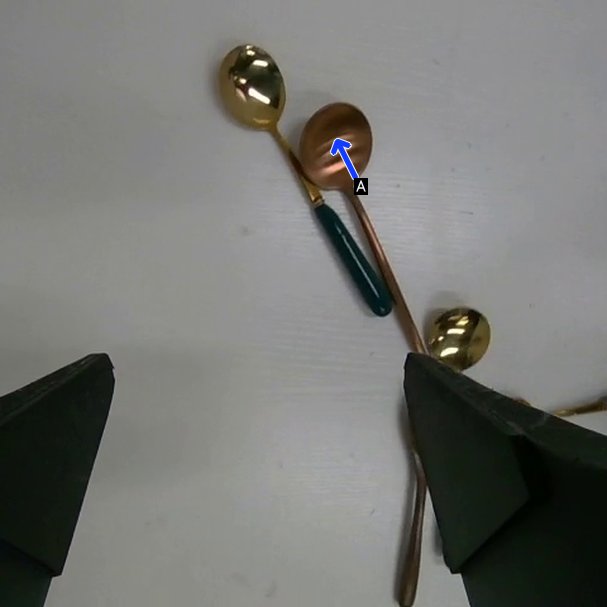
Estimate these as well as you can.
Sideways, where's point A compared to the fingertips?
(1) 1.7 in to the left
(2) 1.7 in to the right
(2) 1.7 in to the right
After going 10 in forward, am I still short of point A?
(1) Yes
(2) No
(2) No
